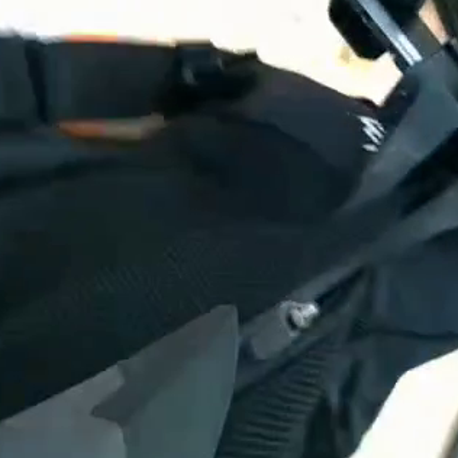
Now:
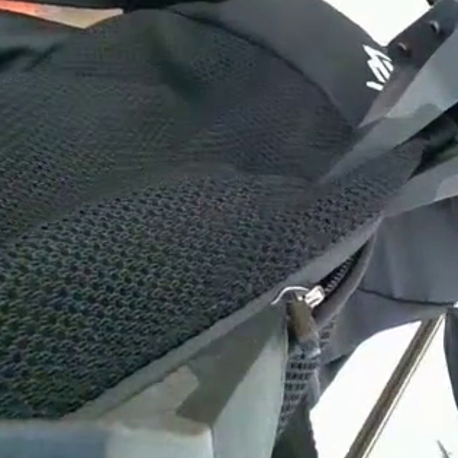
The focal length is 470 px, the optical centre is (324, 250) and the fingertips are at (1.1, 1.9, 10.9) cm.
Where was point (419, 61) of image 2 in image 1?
[396, 124]
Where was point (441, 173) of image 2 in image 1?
[430, 211]
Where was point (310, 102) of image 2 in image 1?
[315, 167]
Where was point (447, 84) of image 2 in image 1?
[421, 139]
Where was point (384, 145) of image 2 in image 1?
[376, 193]
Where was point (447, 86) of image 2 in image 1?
[421, 140]
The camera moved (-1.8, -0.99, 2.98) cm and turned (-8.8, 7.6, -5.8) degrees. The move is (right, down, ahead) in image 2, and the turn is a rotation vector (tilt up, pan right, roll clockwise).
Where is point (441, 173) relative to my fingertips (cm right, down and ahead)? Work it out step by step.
In image 1: (430, 211)
Lens distortion: small
Without the rotation = (430, 211) rotated by (8.8, -7.6, 5.8) degrees = (375, 146)
Disparity in x = 375 - 441 = -66 px
Pixels from centre = 375 - 324 = 51 px
Depth = (focal length * move right - pixels from centre * move ahead) / disparity = (470 * (-1.8) - 51 * 2.98) / (-66) = (-846 - 151.98) / (-66) = -997.98 / (-66) = 15.1 cm
Right of the camera = (x - centre x) * depth / focal length = (441 - 324) * 15.1 / 470 = 3.8 cm
Down from the camera = (y - centre y) * depth / focal length = (173 - 250) * 15.1 / 470 = -2.5 cm
Offset = (right, down, depth) - fingertips = (3.8, -2.5, 15.1) - (1.1, 1.9, 10.9) = (2.7, -4.4, 4.2) cm
Is that point where the fingertips would close? no
